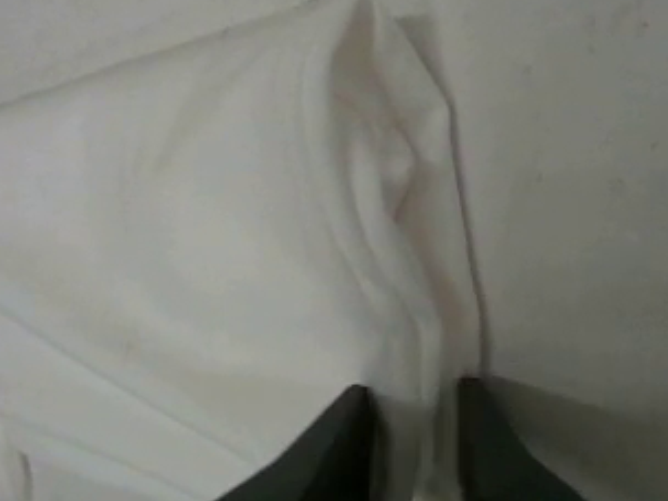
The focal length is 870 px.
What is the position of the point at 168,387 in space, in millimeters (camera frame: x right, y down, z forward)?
(-39, 33, 214)

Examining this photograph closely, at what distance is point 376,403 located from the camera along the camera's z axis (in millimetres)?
155

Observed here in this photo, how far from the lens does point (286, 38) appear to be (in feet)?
0.52

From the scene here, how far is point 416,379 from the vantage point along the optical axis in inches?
5.86

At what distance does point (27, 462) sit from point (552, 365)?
0.782 feet

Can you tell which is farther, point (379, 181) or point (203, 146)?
point (203, 146)

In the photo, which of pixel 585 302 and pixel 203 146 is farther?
pixel 203 146

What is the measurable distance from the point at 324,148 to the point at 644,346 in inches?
2.48

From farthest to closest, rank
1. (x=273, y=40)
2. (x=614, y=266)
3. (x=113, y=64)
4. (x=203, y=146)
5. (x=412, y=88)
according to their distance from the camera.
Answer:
(x=113, y=64), (x=203, y=146), (x=273, y=40), (x=412, y=88), (x=614, y=266)

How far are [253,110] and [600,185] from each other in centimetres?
7.2

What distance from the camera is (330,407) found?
134mm

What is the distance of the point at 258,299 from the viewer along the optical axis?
0.591 feet

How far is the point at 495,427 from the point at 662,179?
0.135 feet

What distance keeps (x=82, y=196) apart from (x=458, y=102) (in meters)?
0.12

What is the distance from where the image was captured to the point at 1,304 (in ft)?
0.89

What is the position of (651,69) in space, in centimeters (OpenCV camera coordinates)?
(4.2, -2.4, 11.2)

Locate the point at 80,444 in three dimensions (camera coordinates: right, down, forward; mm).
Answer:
(-75, 58, 265)

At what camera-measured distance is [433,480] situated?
0.15 m

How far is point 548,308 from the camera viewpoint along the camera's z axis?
13.2cm

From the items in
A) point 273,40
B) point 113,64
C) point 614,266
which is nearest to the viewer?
point 614,266

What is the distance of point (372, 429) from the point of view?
0.489ft

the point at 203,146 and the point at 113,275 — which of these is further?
the point at 113,275

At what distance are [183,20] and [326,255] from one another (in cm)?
6.8
